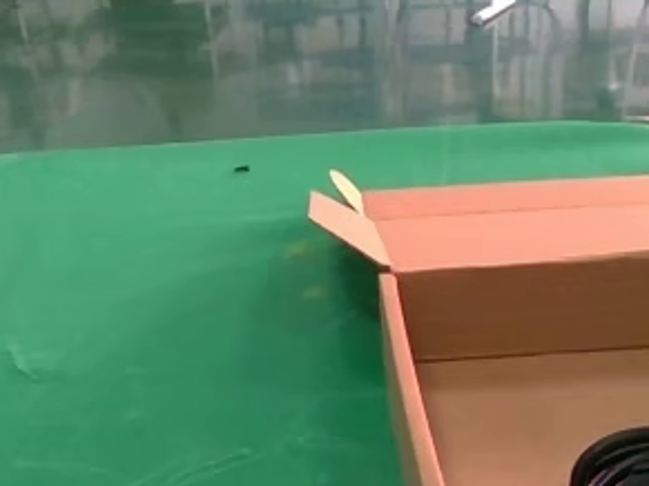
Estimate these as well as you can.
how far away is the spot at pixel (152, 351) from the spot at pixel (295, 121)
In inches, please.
About 94.7 in.
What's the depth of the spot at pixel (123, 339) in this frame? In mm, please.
Depth: 502 mm.
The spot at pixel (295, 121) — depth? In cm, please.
The camera is 285.4 cm from the spot at pixel (295, 121).
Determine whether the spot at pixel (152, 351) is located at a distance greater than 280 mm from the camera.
Yep.
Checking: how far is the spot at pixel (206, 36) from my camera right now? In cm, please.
The spot at pixel (206, 36) sits about 385.2 cm away.
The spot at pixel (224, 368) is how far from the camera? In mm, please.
It's roughly 469 mm from the lens.
